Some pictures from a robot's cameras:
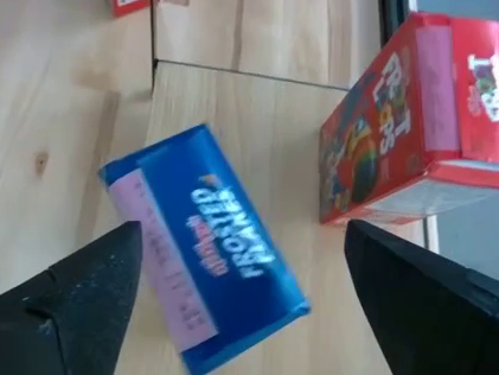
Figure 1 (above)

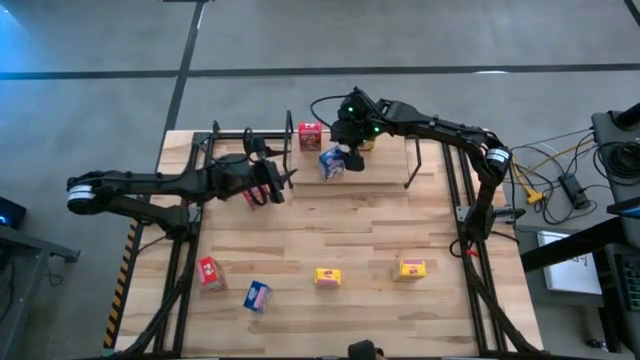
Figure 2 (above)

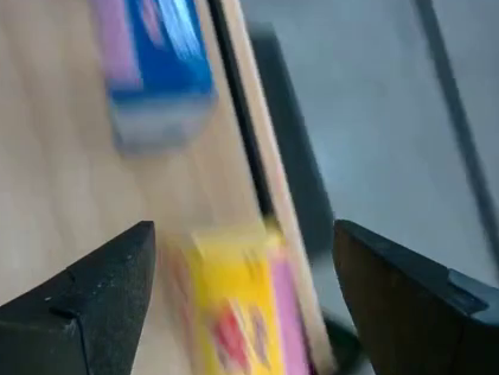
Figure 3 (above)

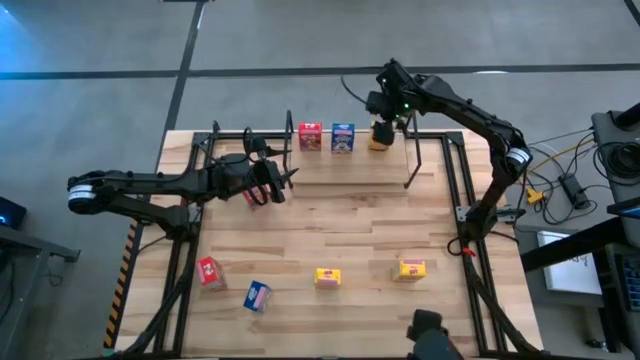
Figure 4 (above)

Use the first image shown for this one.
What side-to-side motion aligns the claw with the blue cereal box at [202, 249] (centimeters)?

left by 1.5cm

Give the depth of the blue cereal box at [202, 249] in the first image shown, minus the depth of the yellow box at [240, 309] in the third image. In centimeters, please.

-2.6cm

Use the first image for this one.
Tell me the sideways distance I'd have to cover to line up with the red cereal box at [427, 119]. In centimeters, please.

right by 6.9cm

